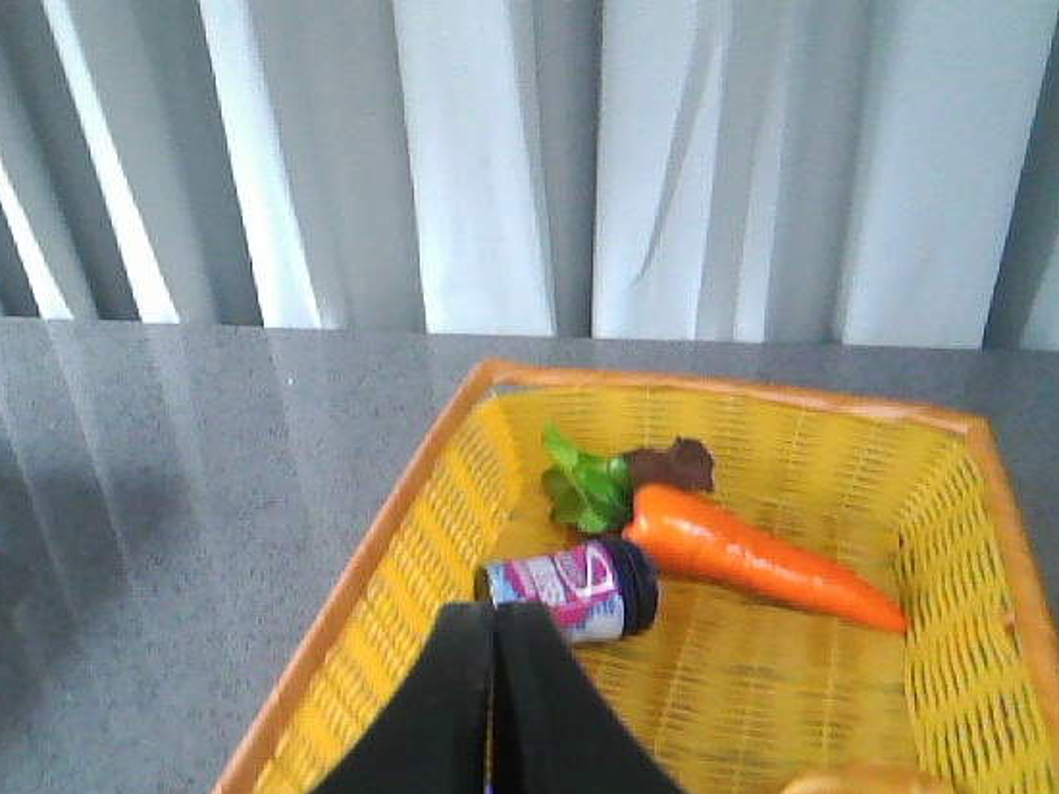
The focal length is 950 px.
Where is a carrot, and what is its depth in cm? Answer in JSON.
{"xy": [694, 538], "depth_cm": 46.7}
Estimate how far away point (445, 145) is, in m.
0.664
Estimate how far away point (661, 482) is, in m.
0.505
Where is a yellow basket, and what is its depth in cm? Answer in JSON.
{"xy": [744, 692], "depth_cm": 44.2}
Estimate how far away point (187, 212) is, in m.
0.766
